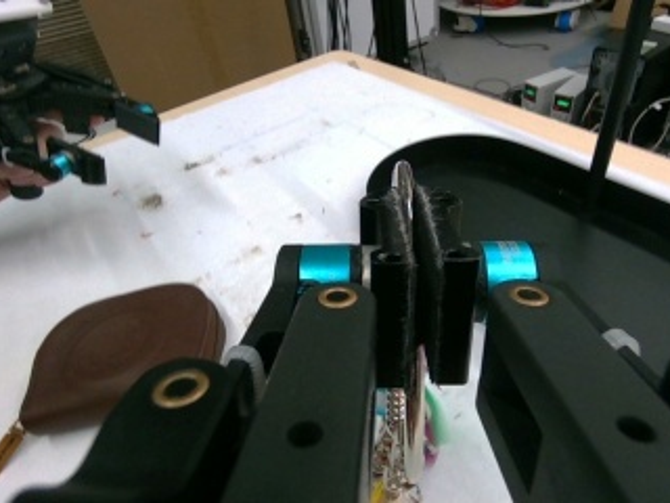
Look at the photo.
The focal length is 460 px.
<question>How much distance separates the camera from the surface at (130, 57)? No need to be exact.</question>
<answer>Roughly 67 inches.</answer>
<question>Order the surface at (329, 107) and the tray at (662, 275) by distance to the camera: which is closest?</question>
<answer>The tray at (662, 275).</answer>
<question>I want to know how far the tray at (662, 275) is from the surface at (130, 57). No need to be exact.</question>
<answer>Roughly 73 inches.</answer>
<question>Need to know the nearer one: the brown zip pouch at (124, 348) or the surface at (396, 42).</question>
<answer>The brown zip pouch at (124, 348).</answer>
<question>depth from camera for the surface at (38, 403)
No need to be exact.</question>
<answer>Roughly 10 inches.</answer>
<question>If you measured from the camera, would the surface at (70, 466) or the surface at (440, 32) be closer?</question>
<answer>The surface at (70, 466).</answer>
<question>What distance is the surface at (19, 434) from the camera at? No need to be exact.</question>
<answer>Roughly 11 inches.</answer>
